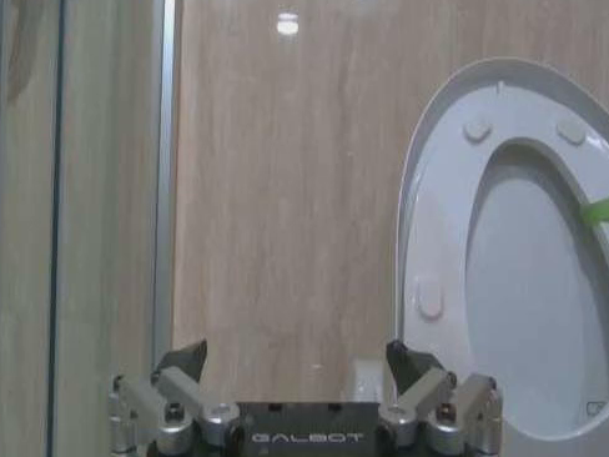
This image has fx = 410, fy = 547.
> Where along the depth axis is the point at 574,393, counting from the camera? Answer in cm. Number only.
57.7
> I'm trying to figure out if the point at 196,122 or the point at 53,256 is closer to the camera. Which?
point at 53,256
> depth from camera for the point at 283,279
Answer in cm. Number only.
85.9
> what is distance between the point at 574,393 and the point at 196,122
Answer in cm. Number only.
74.9
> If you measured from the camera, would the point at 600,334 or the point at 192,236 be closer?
point at 600,334
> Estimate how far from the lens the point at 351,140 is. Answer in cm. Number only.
87.3
